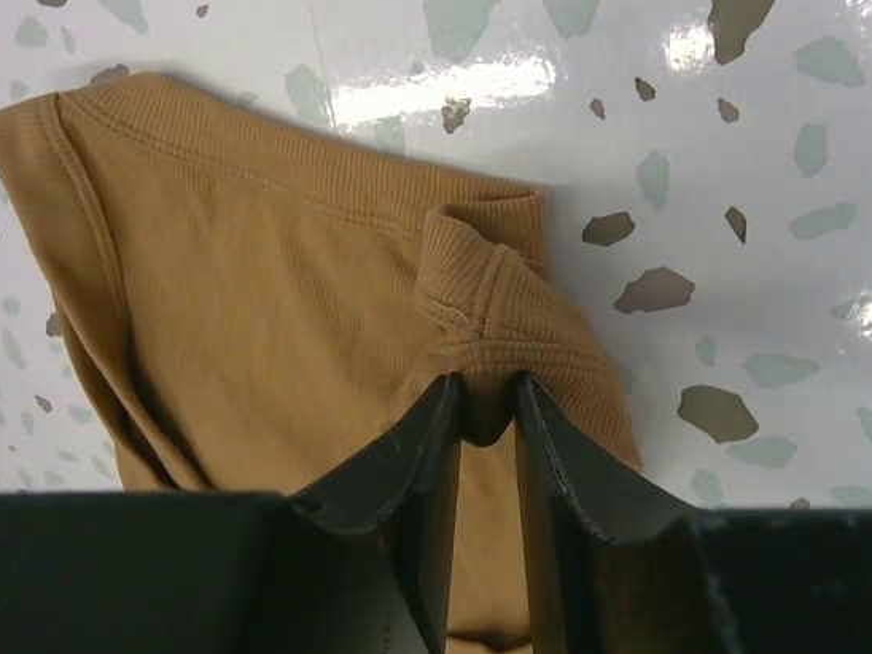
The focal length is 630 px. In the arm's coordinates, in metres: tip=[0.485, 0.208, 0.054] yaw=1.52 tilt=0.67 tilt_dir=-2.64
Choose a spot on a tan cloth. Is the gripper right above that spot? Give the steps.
Tan cloth: pixel (268, 282)
Where the gripper would land: (485, 390)
Error right in the image ≈ -0.094 m
Error up in the image ≈ 0.008 m
Image right, in the arm's axes = (cos(yaw), sin(yaw)) = (cos(1.52), sin(1.52)) = (0.051, 0.999)
Image up, in the arm's axes = (-sin(yaw), cos(yaw)) = (-0.999, 0.051)
Move = error right × image right + error up × image up = -0.094 × (0.051, 0.999) + 0.008 × (-0.999, 0.051) = (-0.013, -0.093) m
Goal = tip + move = (0.485, 0.208) + (-0.013, -0.093) = (0.472, 0.115) m
Distance to move = √((-0.013)² + (-0.093)²) = 0.094 m
Lined up (within 0.02 m)? 0.094 ≥ 0.02, so no
